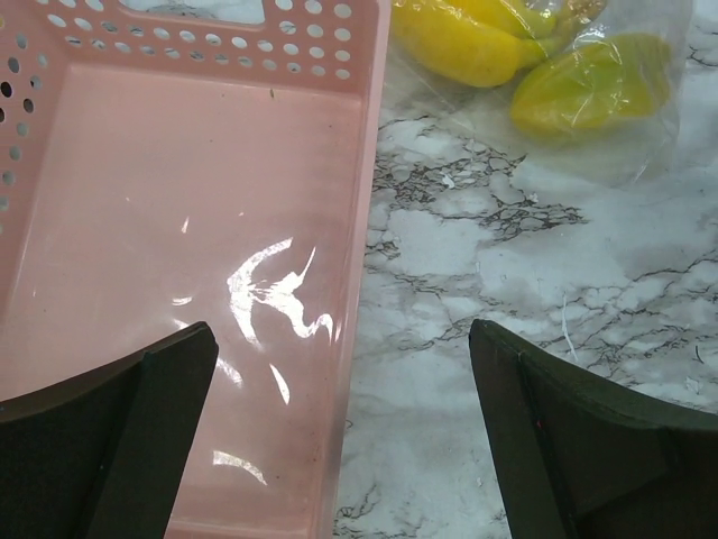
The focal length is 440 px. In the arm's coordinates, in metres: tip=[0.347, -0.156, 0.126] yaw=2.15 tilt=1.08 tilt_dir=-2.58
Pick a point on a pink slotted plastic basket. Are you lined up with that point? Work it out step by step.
Pink slotted plastic basket: pixel (187, 157)
Going straight down, the gripper lands at: (341, 336)
Error right in the picture ≈ -0.097 m
Error up in the picture ≈ 0.117 m
Picture right, in the arm's axes = (cos(yaw), sin(yaw)) = (cos(2.15), sin(2.15)) = (-0.547, 0.837)
Picture up, in the arm's axes = (-sin(yaw), cos(yaw)) = (-0.837, -0.547)
Move = error right · picture right + error up · picture up = -0.097 · (-0.547, 0.837) + 0.117 · (-0.837, -0.547) = (-0.045, -0.145) m
New position = tip + move = (0.347, -0.156) + (-0.045, -0.145) = (0.302, -0.301) m
Distance to move = √((-0.045)² + (-0.145)²) = 0.152 m
Lined up (within 0.02 m)? 0.152 ≥ 0.02, so no
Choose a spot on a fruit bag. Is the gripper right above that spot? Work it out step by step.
Fruit bag: pixel (569, 83)
Going straight down, the gripper lands at: (341, 336)
Error right in the picture ≈ 0.124 m
Error up in the picture ≈ 0.139 m
Picture right, in the arm's axes = (cos(yaw), sin(yaw)) = (cos(2.15), sin(2.15)) = (-0.547, 0.837)
Picture up, in the arm's axes = (-sin(yaw), cos(yaw)) = (-0.837, -0.547)
Move = error right · picture right + error up · picture up = 0.124 · (-0.547, 0.837) + 0.139 · (-0.837, -0.547) = (-0.184, 0.028) m
New position = tip + move = (0.347, -0.156) + (-0.184, 0.028) = (0.163, -0.128) m
Distance to move = √((-0.184)² + 0.028²) = 0.186 m
Lined up (within 0.02 m)? 0.186 ≥ 0.02, so no
